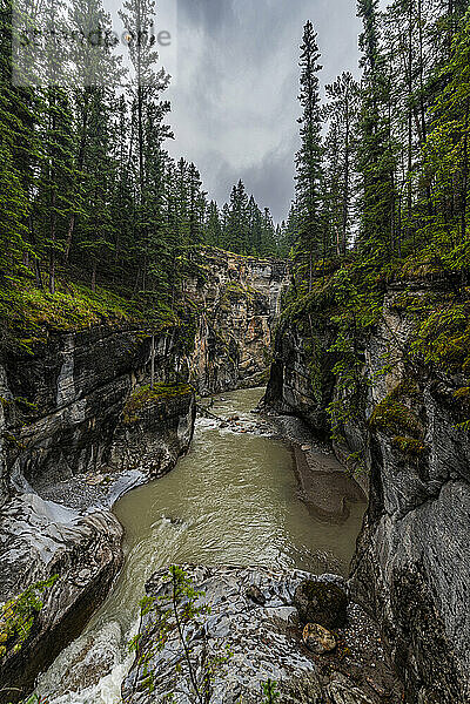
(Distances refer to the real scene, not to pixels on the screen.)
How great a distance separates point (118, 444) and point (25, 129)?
13.4m

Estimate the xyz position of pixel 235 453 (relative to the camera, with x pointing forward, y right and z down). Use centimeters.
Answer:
(1714, 4, 632)

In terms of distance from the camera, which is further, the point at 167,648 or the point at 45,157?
the point at 45,157

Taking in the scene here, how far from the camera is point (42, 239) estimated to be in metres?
12.2

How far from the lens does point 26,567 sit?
657 centimetres

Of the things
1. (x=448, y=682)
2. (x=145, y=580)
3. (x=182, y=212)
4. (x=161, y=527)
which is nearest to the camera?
(x=448, y=682)

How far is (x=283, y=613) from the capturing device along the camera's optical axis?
6.29 m

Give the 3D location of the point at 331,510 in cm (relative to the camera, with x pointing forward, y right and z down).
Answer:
(1116, 392, 644)

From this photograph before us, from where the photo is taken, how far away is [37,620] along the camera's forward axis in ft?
20.0

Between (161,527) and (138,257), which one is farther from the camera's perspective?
(138,257)

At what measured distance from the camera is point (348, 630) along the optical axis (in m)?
5.89

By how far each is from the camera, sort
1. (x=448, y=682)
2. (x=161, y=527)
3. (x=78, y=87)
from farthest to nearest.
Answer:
1. (x=78, y=87)
2. (x=161, y=527)
3. (x=448, y=682)

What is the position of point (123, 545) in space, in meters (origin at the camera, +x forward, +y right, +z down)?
(9.53, -3.84, 6.68)

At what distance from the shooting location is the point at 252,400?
32.5 meters

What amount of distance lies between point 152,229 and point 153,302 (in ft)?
16.2

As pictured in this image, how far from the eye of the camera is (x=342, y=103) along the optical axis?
1931 centimetres

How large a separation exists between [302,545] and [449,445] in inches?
276

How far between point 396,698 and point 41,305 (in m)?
14.3

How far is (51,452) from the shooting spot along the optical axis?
10.9 m

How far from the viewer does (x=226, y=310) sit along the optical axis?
39.2 meters

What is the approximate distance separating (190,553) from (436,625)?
7043mm

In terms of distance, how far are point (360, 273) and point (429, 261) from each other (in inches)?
214

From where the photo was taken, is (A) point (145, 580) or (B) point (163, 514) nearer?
(A) point (145, 580)
